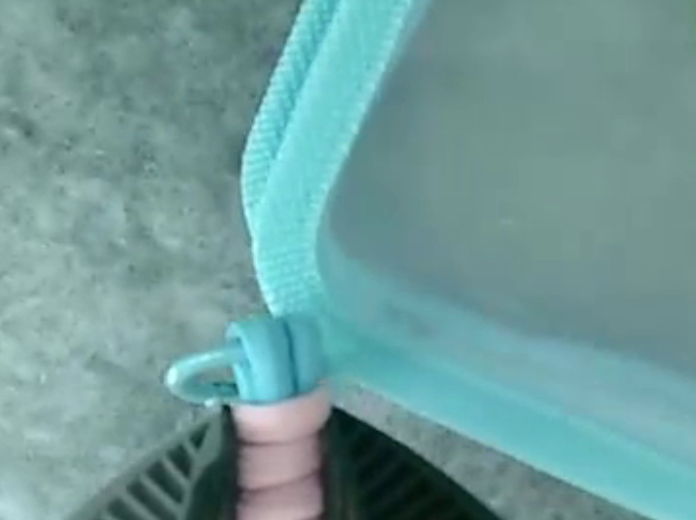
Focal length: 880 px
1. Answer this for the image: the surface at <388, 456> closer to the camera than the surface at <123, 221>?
Yes.
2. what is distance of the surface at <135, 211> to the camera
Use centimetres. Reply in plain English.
The depth is 15 centimetres.
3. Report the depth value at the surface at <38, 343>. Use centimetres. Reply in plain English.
Close to 16 centimetres.
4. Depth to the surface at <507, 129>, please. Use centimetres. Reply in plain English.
Estimated at 14 centimetres.
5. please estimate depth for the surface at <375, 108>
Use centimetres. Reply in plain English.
Roughly 14 centimetres.
